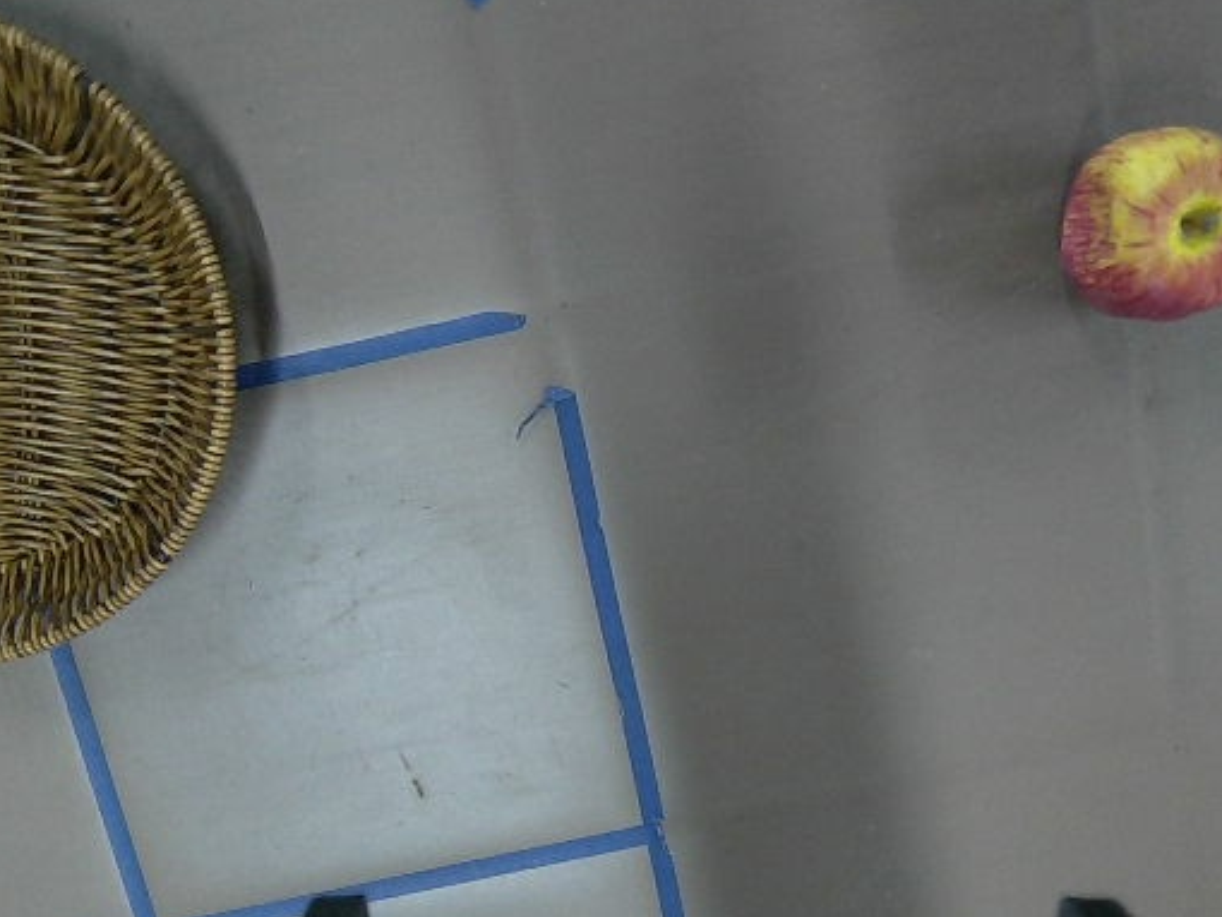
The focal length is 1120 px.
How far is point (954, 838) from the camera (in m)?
0.52
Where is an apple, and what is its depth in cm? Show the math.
Location: (1170, 224)
Edge pixels: (1169, 128), (1169, 318)
Span in pixels = 318 - 128 = 190 px
Physical span: about 6.8 cm
Depth = focal length * physical span / span in pixels = 1120 * 6.8 / 190 = 40.1 cm
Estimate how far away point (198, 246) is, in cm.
41.9
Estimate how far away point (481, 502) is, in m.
0.48
